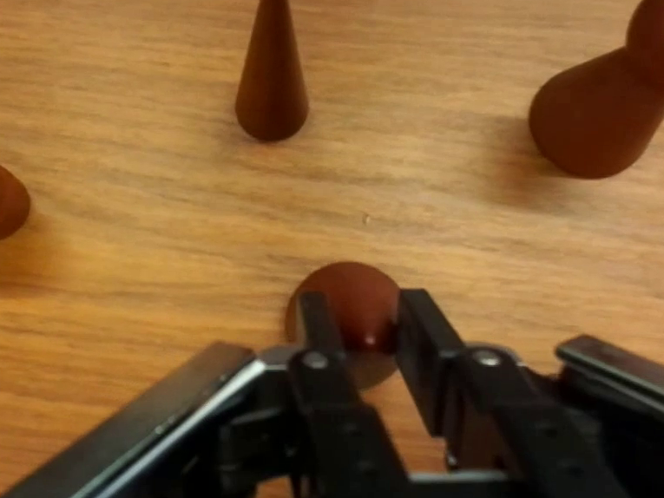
Query: Would you say the spot at pixel (395, 360) sits under 6 centimetres away from the camera? Answer yes or no.
Result: No
Query: which one closer to camera, the spot at pixel (385, 492) or the spot at pixel (341, 166)?
Result: The spot at pixel (385, 492)
Query: In this photo, does the spot at pixel (284, 200) lie less than 40 centimetres from the point the shot was taken from? Answer yes or no.
Result: Yes
Query: What's the distance between the spot at pixel (395, 360) and the spot at pixel (341, 166)? Use centimetres.
Result: 10.3 centimetres
